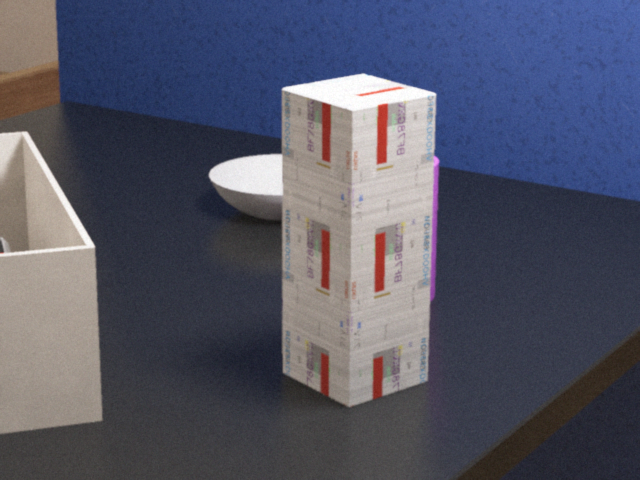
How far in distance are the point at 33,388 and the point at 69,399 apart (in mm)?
25

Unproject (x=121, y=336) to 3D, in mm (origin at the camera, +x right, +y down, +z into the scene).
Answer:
(-148, 72, 1164)

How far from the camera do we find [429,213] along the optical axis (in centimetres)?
104.6

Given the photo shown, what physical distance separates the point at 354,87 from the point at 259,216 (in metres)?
0.401

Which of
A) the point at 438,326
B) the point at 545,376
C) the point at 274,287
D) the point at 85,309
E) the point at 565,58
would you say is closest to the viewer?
the point at 85,309

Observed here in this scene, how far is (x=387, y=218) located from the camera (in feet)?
3.357

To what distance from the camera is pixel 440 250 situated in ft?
4.442

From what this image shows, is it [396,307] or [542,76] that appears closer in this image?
[396,307]

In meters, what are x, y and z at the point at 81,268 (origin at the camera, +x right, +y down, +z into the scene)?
(-0.151, 0.018, 0.989)

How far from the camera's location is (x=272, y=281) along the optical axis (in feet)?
4.193

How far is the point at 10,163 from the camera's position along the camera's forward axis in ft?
4.124

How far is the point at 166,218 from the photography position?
1.436 m

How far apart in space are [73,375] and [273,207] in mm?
421

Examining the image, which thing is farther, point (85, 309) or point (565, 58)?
point (565, 58)

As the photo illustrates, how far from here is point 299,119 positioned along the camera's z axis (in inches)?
40.39

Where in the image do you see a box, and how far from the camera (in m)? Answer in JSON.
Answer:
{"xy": [357, 235], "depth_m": 1.010}

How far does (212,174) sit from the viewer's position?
144.5 centimetres

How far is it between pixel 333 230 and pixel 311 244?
2.8cm
